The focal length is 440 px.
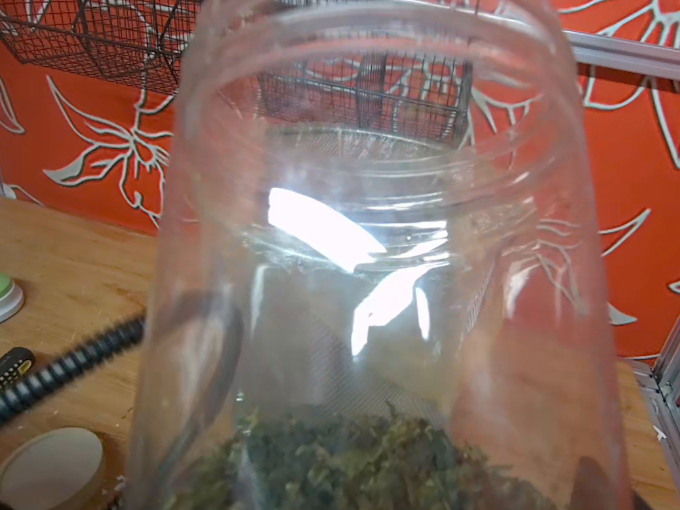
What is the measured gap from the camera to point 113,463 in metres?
0.463

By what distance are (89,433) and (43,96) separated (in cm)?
57.7

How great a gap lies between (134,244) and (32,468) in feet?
1.305

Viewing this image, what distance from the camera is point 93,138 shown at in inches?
31.50

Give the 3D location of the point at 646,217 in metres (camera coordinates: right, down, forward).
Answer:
(0.420, -0.047, 0.552)

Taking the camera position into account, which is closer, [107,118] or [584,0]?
[584,0]

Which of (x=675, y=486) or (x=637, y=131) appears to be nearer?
(x=675, y=486)

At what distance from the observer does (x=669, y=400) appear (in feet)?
1.984

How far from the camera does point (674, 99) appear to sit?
0.477 meters

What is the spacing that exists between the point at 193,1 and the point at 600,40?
0.534 meters

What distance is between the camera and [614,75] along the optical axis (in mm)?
489

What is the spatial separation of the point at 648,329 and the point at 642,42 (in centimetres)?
39.0

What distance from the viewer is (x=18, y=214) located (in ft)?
2.740

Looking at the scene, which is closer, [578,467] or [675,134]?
[578,467]

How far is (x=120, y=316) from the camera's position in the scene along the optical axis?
63.3cm

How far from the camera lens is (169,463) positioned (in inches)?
2.78

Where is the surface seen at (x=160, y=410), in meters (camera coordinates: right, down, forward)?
(-0.030, 0.025, 0.082)
